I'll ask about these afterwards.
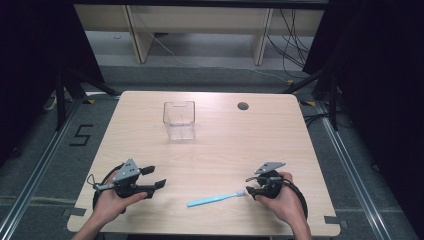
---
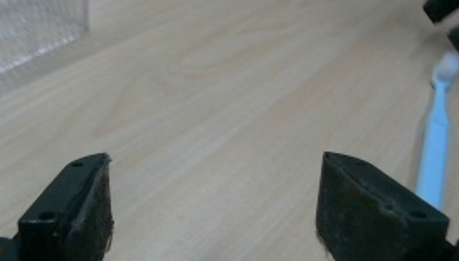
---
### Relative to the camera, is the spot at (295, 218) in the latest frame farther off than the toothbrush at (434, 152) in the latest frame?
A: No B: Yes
A

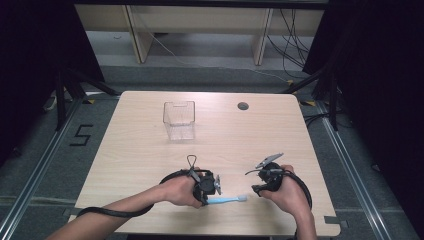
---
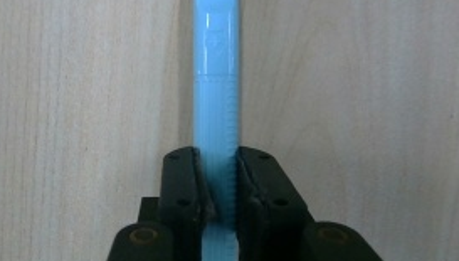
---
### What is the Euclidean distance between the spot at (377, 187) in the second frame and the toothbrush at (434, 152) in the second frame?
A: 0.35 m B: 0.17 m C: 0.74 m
B

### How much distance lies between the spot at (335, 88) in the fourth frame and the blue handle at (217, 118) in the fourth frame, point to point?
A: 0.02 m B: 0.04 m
B

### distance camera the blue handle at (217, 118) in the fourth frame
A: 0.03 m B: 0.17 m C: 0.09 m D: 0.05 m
C

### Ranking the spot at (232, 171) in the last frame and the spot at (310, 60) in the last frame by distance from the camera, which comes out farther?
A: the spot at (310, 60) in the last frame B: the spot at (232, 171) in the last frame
A

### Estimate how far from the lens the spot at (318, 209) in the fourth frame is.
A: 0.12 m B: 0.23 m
A

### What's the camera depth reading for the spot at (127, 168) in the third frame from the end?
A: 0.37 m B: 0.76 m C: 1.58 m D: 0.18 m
D

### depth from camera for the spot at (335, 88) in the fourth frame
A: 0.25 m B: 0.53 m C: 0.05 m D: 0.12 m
D

